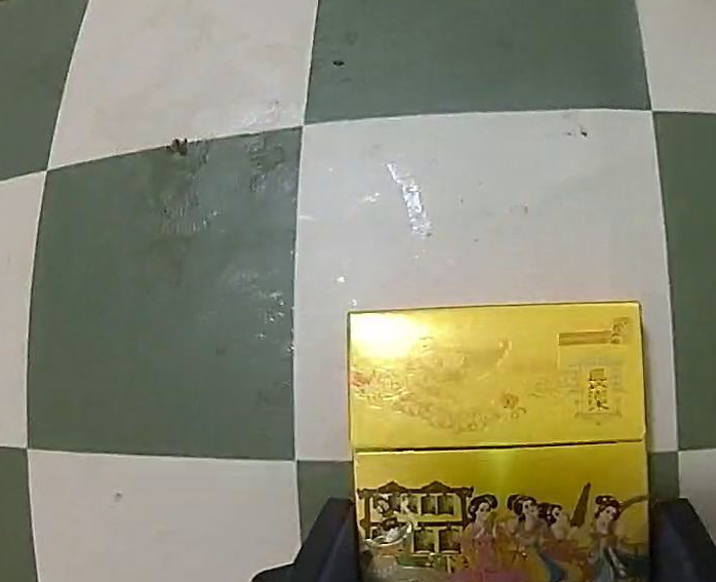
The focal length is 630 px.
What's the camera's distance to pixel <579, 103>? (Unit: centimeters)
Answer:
14cm
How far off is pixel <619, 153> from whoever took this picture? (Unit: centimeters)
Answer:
14cm
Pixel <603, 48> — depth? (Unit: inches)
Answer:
6in
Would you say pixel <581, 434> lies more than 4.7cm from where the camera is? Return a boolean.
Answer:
true
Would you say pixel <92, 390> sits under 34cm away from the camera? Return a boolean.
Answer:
true
